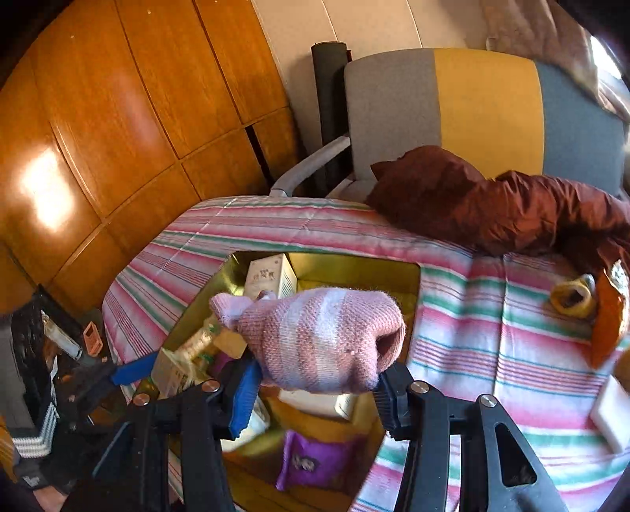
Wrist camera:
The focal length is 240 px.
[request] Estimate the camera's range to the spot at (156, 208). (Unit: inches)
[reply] About 30.8 inches.
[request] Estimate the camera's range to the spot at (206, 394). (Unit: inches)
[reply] About 2.8 inches.
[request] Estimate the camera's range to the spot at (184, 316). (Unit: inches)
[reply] About 11.6 inches.
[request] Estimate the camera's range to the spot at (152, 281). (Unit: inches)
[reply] About 19.5 inches.
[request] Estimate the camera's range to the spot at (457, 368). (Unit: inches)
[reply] About 7.8 inches.
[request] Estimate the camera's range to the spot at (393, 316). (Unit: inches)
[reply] About 3.5 inches.
